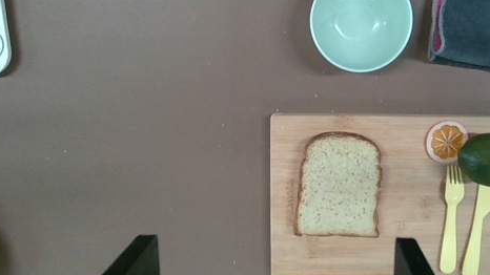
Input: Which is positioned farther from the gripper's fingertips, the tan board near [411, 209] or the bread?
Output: tan board
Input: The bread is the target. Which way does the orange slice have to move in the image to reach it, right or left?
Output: left
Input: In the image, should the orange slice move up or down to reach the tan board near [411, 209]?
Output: down
